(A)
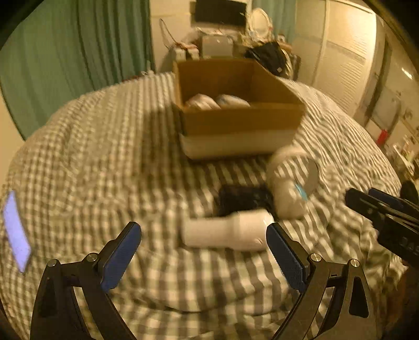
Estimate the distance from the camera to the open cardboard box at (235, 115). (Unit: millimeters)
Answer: ~182 mm.
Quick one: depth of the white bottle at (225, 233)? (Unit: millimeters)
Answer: ~155 mm.
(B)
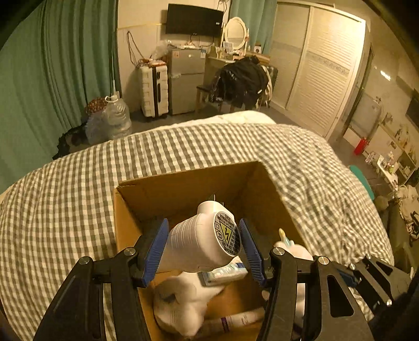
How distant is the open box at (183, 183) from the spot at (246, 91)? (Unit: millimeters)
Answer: ~1201 mm.
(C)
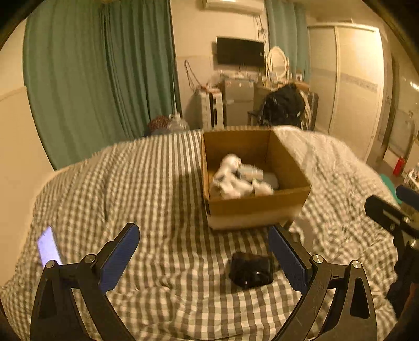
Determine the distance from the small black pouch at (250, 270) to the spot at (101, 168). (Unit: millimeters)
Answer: ~458 mm.
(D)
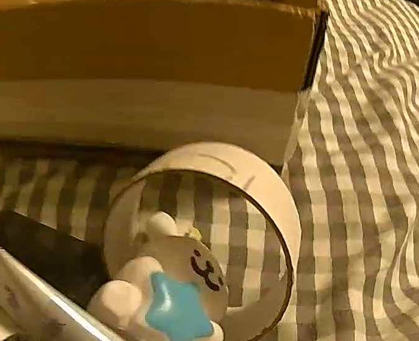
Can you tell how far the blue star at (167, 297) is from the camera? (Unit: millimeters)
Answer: ~126 mm.
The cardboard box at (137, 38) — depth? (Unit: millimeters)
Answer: ~154 mm.
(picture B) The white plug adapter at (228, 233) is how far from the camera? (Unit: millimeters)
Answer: ~108 mm.
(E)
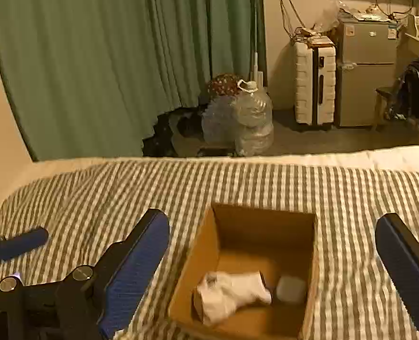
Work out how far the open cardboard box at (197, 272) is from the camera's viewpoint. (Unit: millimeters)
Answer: ~460 mm.
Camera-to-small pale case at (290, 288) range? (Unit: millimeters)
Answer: ~452 mm.
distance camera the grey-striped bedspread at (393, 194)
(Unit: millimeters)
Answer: ~570 mm.
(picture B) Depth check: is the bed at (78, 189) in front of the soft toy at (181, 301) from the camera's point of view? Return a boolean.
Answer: False
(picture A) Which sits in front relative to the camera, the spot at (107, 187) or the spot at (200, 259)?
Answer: The spot at (200, 259).
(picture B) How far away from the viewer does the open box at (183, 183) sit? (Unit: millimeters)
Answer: ~197 mm.
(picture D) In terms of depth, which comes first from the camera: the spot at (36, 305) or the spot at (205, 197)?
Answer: The spot at (36, 305).
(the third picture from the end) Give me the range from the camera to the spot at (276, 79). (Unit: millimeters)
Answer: ~1841 mm.
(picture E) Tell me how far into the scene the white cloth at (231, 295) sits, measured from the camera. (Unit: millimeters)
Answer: ~441 mm.
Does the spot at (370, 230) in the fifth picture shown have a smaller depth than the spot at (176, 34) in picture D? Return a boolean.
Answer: False
